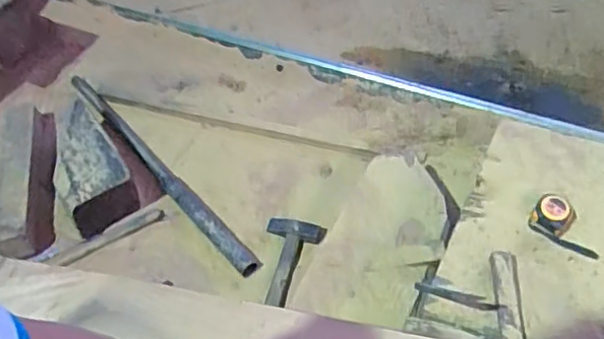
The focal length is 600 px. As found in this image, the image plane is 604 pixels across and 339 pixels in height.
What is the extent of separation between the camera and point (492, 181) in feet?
4.053

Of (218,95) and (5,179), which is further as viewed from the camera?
(218,95)

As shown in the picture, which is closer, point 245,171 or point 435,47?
point 245,171

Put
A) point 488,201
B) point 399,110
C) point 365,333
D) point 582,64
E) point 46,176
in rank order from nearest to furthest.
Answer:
1. point 365,333
2. point 488,201
3. point 46,176
4. point 399,110
5. point 582,64

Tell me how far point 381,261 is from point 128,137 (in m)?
0.883

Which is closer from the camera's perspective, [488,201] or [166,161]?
[488,201]

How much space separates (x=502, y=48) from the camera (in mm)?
2020

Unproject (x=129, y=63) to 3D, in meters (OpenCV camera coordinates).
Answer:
(-0.592, -0.365, 2.068)

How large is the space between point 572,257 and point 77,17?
1784 mm

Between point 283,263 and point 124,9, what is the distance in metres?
1.129

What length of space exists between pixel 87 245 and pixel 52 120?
0.488 m

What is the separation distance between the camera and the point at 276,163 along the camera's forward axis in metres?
1.732

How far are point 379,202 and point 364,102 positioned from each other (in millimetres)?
494

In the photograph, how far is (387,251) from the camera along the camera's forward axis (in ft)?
4.316

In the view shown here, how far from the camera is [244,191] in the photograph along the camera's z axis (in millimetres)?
1676

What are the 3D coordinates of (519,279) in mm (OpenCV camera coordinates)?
(388, 197, 1075)

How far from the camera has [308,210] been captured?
5.269 ft

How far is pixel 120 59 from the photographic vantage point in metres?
2.087

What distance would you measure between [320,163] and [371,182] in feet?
0.792

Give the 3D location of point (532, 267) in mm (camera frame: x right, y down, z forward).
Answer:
(421, 179, 1100)

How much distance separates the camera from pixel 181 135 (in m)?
1.801

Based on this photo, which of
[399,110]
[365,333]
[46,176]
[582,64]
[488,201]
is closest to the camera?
[365,333]

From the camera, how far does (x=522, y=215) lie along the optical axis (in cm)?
116.2
